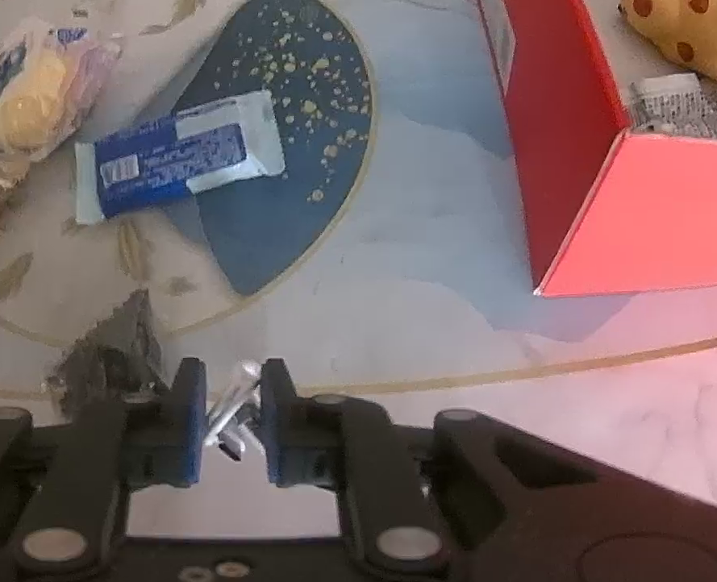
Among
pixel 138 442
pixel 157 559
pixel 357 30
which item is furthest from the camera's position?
pixel 357 30

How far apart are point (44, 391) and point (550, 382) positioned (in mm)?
210

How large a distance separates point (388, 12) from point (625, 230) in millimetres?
190

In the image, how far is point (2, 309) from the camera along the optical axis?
9.87 inches

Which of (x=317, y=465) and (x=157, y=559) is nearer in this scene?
(x=157, y=559)

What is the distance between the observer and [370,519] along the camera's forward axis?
2.60 inches

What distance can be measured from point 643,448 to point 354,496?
0.18 m

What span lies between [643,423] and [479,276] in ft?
0.30

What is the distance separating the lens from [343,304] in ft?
0.80

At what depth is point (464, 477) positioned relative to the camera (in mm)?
80

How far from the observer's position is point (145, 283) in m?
0.25

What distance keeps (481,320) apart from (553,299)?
32 millimetres

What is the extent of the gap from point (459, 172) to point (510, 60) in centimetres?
5.5

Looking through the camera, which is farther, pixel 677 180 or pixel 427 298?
pixel 427 298

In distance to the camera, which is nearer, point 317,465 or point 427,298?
point 317,465

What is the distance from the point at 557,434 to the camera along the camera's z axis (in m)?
0.22

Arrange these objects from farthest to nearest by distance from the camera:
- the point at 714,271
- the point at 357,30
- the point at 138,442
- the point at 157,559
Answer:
the point at 357,30
the point at 714,271
the point at 138,442
the point at 157,559

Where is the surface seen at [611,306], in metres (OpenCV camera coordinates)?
(0.106, 0.008, 0.234)

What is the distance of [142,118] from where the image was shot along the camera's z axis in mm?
287

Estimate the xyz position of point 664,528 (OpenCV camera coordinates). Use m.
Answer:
(0.037, 0.028, 0.061)

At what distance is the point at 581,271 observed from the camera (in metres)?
0.21

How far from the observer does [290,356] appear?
0.772ft

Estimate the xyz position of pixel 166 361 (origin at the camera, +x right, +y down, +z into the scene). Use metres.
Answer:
(-0.077, 0.030, 0.235)
